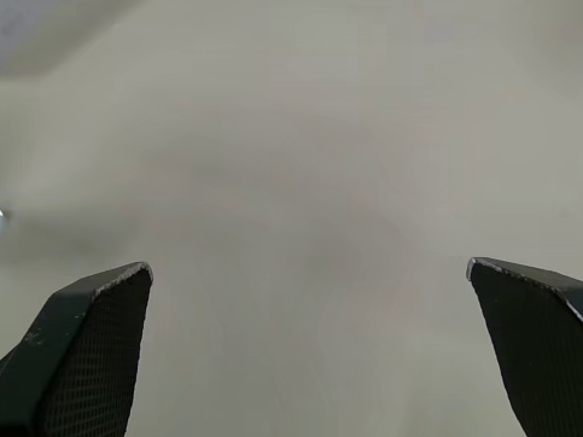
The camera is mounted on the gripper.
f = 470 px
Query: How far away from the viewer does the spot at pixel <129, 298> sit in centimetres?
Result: It's about 9 centimeters away.
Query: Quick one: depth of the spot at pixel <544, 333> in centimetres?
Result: 8 centimeters.
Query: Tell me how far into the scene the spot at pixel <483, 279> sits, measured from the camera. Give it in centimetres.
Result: Roughly 10 centimeters.
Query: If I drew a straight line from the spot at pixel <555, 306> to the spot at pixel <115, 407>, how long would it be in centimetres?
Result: Approximately 7 centimeters.
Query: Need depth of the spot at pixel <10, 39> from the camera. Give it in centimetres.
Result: It's roughly 31 centimeters from the lens.
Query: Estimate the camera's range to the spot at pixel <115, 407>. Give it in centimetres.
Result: Estimated at 8 centimeters.
